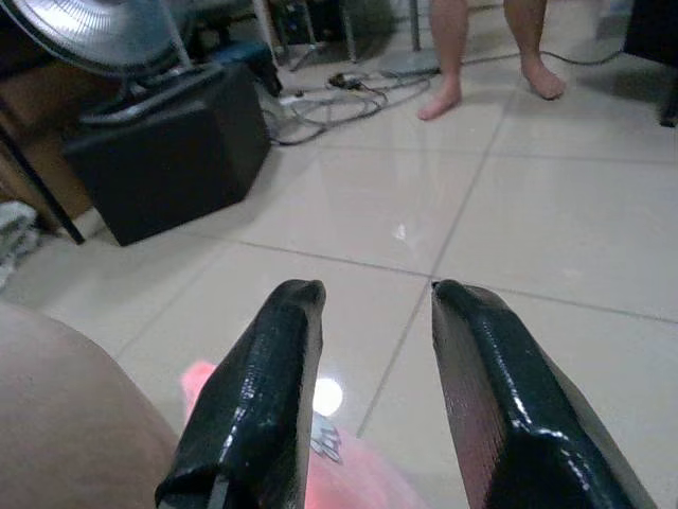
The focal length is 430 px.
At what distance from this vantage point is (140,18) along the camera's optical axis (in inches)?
40.83

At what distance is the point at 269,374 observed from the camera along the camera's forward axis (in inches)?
2.42

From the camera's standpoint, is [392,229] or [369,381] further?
[392,229]

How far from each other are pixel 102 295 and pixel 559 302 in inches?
38.31

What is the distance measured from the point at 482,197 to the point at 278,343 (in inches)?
40.66

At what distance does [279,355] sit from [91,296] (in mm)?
1100

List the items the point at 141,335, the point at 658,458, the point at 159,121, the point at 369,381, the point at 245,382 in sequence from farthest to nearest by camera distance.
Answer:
the point at 159,121 → the point at 141,335 → the point at 369,381 → the point at 658,458 → the point at 245,382

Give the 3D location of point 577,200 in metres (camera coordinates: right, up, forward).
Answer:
(0.521, 0.122, 0.955)

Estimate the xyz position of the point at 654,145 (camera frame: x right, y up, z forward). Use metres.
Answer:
(0.774, 0.275, 1.069)

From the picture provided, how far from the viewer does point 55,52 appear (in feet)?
3.055

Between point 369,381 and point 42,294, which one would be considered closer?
point 369,381

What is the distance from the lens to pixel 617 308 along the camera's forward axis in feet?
2.438

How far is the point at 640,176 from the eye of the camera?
98.2cm

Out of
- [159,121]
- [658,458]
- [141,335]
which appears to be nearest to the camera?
[658,458]

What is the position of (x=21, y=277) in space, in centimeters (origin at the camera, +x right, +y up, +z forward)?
(-84.2, -5.6, 112.0)

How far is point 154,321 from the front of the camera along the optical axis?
2.956 feet

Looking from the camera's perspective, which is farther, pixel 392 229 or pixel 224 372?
pixel 392 229

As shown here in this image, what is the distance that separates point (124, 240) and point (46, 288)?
8.36 inches

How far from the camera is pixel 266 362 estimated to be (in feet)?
0.208

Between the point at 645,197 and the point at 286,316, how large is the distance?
1087 mm

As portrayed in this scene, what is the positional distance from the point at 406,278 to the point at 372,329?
140 millimetres

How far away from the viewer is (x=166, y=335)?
0.865 m

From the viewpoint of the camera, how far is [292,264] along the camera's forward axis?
0.960 metres
